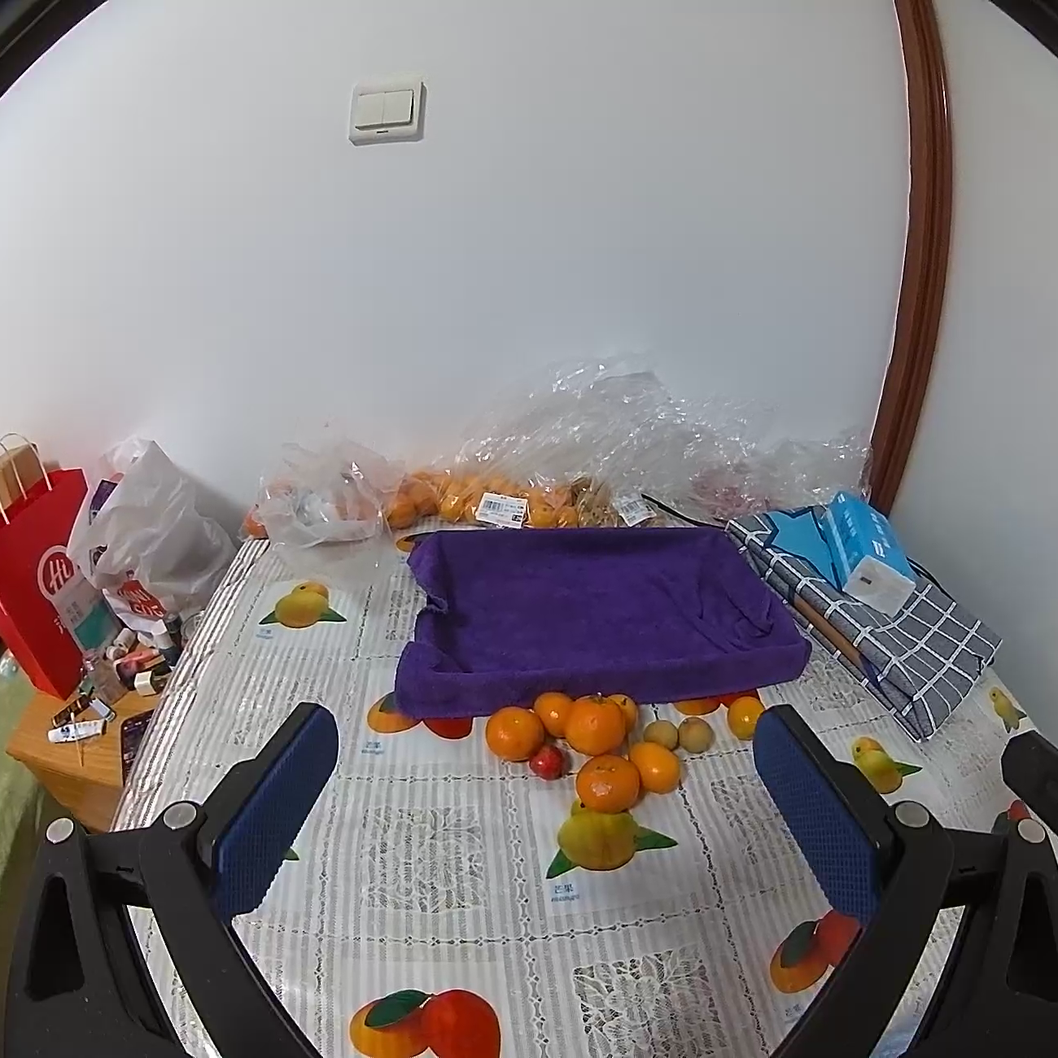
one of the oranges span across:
0.04 m
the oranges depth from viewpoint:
0.32 m
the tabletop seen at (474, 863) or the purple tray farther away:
The purple tray
